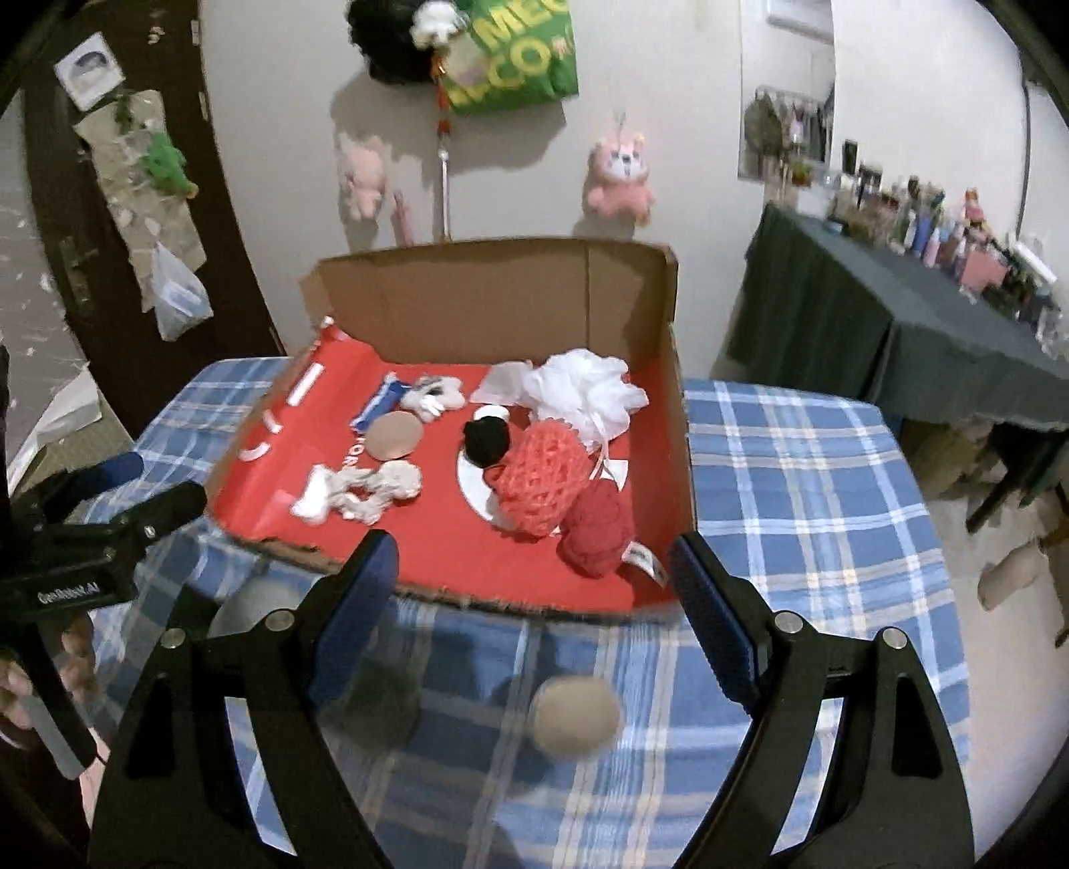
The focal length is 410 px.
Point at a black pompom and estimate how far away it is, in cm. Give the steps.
Location: (488, 438)
Edges: (481, 417), (491, 466)
Size in the image = √((491 − 481)² + (466 − 417)²) = 50 px
True size ≈ 3.9 cm
Depth = focal length × true size / size in the image = 410 × 3.9 / 50 = 32.0 cm
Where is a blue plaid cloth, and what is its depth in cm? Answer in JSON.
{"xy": [802, 482], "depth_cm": 29.7}
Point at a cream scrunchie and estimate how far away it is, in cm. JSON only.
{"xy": [381, 492], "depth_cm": 29.2}
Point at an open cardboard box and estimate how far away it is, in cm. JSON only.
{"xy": [508, 281], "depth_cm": 36.9}
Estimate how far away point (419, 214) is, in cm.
114.0
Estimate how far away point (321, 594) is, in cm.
7.8
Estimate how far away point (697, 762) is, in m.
0.160
